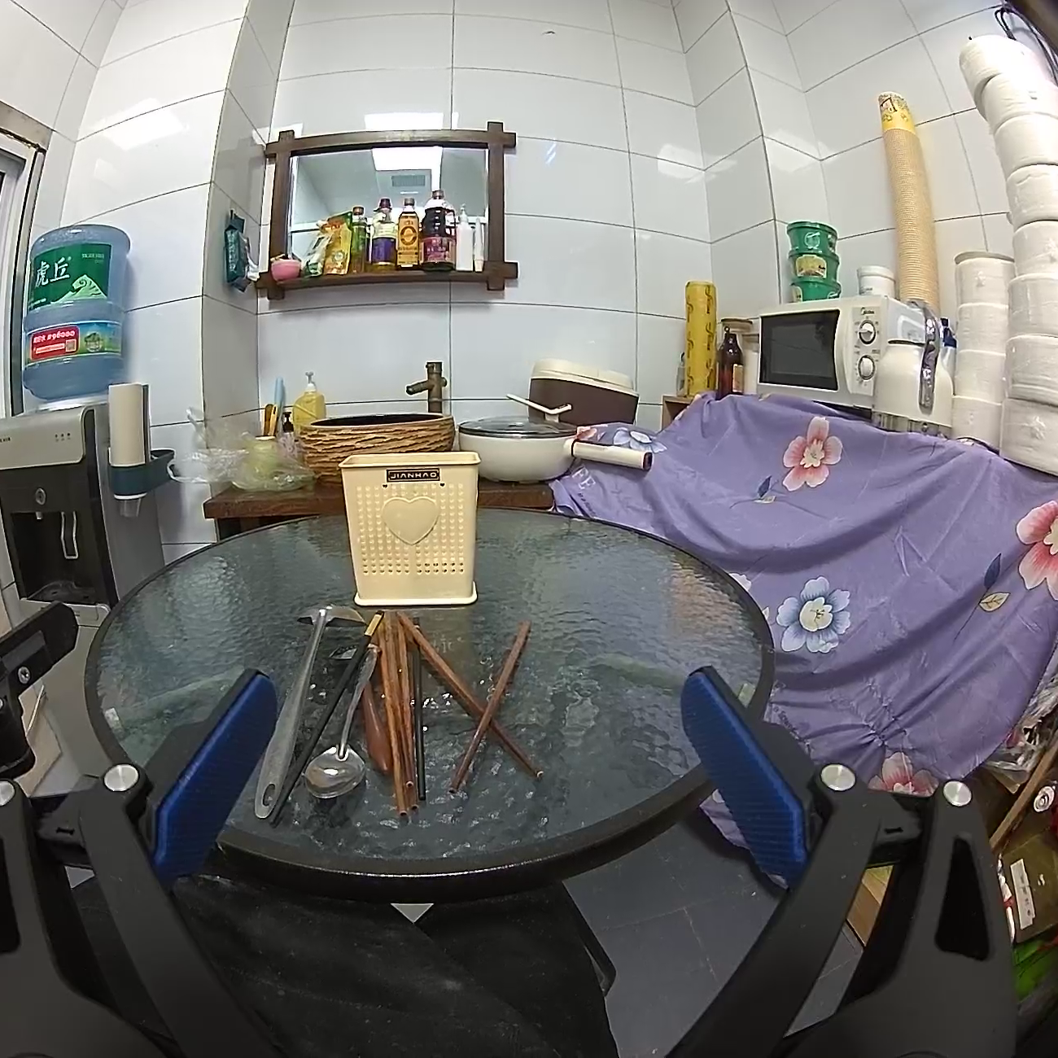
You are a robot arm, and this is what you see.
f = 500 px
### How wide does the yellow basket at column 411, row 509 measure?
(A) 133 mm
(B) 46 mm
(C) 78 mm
A

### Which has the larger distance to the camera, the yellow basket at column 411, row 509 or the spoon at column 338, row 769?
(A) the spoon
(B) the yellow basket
B

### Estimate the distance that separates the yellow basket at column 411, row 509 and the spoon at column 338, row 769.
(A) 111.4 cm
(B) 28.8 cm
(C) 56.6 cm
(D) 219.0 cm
B

